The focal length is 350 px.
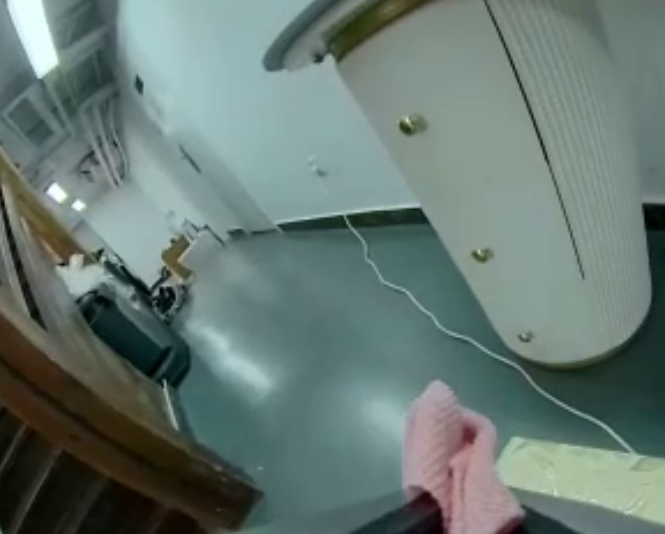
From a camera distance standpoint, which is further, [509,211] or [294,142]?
[294,142]

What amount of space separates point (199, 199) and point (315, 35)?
177.12 inches

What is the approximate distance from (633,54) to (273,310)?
1850mm

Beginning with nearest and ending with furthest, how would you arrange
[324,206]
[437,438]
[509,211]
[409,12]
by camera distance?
[437,438]
[409,12]
[509,211]
[324,206]

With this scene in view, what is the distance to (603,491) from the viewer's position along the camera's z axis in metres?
0.137

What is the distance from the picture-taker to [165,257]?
5675 mm

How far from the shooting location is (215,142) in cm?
274.1

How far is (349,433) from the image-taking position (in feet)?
3.009

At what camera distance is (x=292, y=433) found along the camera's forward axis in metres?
1.086

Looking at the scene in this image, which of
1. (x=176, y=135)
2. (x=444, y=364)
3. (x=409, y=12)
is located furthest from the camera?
(x=176, y=135)

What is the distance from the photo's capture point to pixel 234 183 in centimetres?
315.2

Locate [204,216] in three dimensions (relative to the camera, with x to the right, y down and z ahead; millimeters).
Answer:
(-1766, -697, 4999)

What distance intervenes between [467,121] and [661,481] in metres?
0.410

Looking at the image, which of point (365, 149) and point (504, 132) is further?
point (365, 149)

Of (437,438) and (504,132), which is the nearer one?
(437,438)

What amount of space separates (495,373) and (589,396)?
9.40 inches

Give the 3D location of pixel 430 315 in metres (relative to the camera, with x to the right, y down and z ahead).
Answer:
(0.300, 0.150, 1.048)

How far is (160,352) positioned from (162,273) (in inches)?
166.68

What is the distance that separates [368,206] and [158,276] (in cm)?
508.4

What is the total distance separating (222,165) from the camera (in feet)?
9.930

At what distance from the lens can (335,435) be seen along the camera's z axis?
37.36 inches

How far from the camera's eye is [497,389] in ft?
2.276

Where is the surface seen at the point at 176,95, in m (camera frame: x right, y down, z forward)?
(-1.251, -1.295, 2.679)
